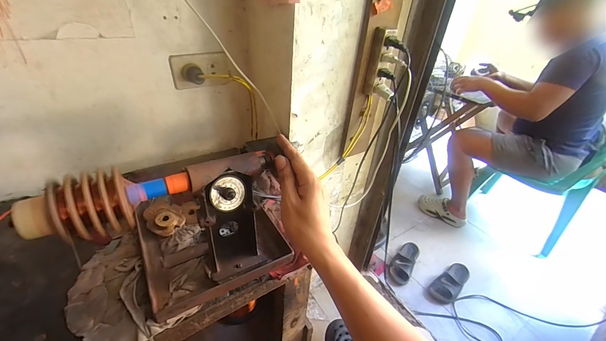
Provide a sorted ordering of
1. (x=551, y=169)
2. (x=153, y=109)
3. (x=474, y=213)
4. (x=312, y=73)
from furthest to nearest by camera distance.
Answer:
(x=474, y=213) → (x=551, y=169) → (x=153, y=109) → (x=312, y=73)

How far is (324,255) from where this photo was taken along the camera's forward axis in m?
0.316

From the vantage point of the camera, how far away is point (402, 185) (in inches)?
76.18

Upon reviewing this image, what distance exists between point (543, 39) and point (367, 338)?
6.074 feet

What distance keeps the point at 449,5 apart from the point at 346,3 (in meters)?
0.237

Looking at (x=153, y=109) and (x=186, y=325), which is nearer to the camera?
(x=186, y=325)

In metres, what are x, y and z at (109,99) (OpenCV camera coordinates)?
(-0.385, -0.142, 0.529)

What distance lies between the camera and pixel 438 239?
1.634 meters

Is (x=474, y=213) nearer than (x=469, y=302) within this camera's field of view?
No

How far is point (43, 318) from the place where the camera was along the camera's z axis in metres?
0.349

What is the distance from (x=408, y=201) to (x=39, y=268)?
1700 millimetres

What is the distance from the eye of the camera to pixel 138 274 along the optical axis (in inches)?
14.82

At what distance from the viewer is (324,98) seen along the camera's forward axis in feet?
1.867

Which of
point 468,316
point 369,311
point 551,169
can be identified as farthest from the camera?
point 551,169

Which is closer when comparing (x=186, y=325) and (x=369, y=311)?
(x=369, y=311)

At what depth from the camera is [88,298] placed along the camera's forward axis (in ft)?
1.184

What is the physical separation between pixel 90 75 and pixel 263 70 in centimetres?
32.5

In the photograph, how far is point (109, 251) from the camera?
42.7 centimetres

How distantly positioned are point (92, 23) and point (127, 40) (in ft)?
0.173

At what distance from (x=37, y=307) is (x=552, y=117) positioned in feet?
6.003

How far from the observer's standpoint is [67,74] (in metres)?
0.475

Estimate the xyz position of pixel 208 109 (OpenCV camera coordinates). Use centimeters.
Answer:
(-22.8, -14.8, 64.1)

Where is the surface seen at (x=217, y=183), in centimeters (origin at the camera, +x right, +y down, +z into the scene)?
(-11.4, 1.8, 35.3)
